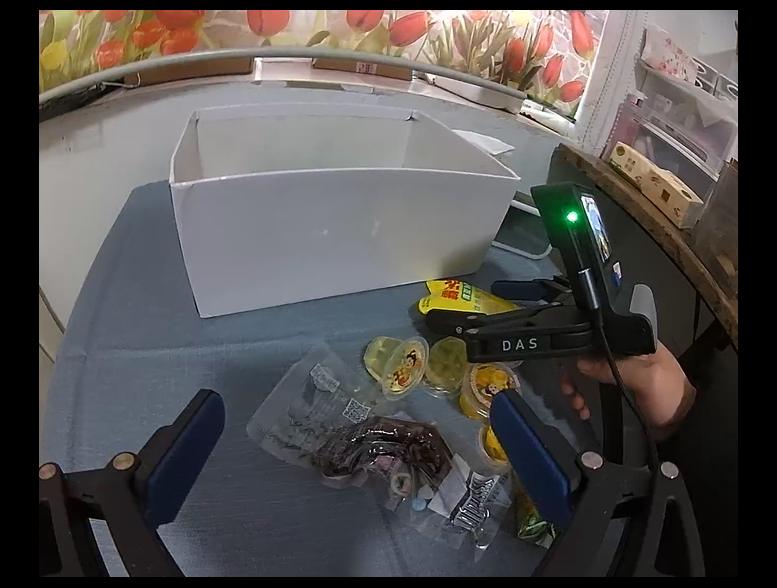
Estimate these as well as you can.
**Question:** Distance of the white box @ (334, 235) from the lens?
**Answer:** Roughly 22.8 centimeters.

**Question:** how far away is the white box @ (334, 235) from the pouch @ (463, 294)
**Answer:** Roughly 12.0 centimeters.

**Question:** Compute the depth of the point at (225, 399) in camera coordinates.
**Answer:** Roughly 18.8 centimeters.

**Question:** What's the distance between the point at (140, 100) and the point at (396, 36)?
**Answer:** Roughly 41.1 centimeters.

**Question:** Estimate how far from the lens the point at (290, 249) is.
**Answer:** Roughly 22.0 centimeters.

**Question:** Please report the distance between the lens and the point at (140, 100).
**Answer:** Roughly 31.1 centimeters.

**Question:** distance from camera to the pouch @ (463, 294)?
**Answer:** Roughly 27.2 centimeters.

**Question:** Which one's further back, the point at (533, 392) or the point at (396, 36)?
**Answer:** The point at (396, 36).

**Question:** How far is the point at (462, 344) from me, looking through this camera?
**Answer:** Roughly 25.5 centimeters.

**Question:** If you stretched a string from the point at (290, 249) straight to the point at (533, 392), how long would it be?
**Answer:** Roughly 23.2 centimeters.

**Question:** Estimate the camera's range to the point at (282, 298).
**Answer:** Roughly 25.2 centimeters.

